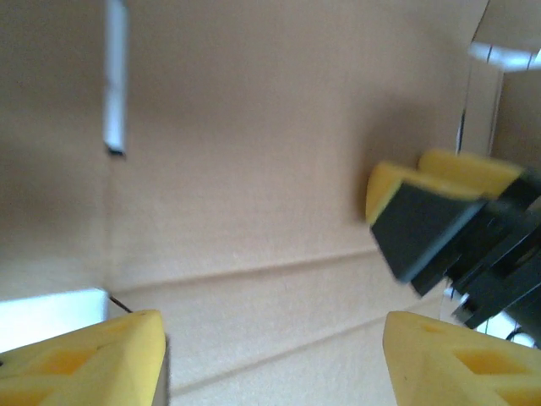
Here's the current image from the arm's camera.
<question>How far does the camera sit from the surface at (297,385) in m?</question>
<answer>0.198 metres</answer>
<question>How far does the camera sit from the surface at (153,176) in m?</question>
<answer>0.136 metres</answer>
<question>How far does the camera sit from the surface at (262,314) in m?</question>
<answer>0.177 metres</answer>
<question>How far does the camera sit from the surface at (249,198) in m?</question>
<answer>0.164 metres</answer>
